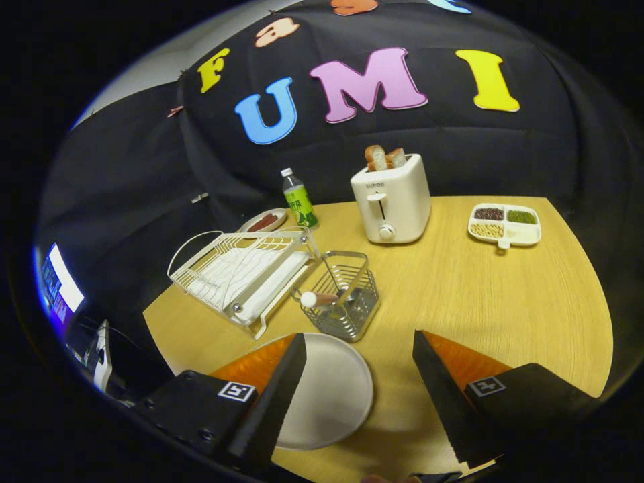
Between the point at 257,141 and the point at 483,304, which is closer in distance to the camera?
the point at 483,304

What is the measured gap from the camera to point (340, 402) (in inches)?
7.12

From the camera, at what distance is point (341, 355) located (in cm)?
24.3

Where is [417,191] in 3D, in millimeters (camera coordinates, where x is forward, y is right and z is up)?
(386, 180, 113)

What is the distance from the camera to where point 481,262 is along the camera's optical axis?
0.29 meters

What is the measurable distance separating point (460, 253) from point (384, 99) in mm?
584

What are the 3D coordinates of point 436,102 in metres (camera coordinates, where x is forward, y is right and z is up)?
(0.466, 0.315, 0.494)

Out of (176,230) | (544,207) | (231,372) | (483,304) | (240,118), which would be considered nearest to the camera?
(231,372)

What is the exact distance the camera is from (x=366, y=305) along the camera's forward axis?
290 mm

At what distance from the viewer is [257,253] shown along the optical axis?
0.62 metres

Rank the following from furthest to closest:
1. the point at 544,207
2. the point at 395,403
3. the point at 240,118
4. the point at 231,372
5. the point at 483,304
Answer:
the point at 240,118, the point at 544,207, the point at 483,304, the point at 395,403, the point at 231,372

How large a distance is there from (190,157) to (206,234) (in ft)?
1.76

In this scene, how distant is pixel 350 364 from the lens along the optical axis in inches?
8.87

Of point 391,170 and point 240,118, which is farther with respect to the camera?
point 240,118

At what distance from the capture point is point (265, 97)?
2.266 feet

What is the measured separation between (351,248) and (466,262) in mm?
254

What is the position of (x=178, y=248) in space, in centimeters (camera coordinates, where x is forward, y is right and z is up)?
(101.2, -78.7, -3.4)

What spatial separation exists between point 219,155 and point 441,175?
1062 mm

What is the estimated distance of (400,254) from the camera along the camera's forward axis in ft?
1.33

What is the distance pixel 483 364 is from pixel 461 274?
26.2cm

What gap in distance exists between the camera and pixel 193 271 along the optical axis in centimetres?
61.3

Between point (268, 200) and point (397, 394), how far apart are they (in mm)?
1050
